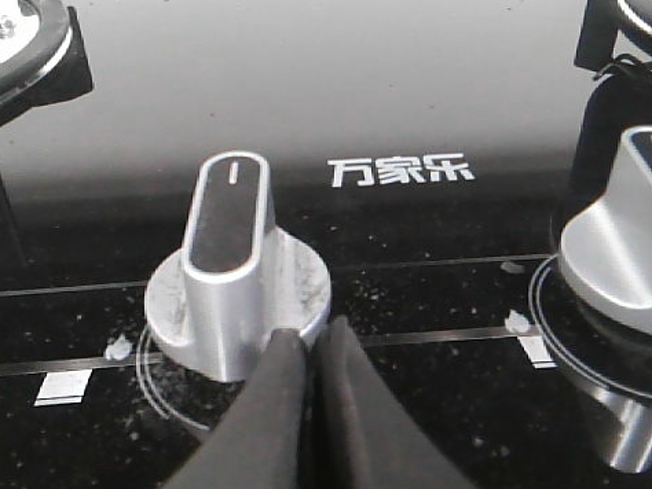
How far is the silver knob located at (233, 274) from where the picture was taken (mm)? Maybe 128mm.
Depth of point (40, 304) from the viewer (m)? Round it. It's roughly 0.19m from the lens.
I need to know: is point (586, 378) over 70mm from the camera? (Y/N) Y.
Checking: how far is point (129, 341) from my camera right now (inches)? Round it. Roughly 7in from the viewpoint.
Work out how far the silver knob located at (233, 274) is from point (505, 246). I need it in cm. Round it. I get 10cm.
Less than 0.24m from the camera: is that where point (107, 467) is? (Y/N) Y.
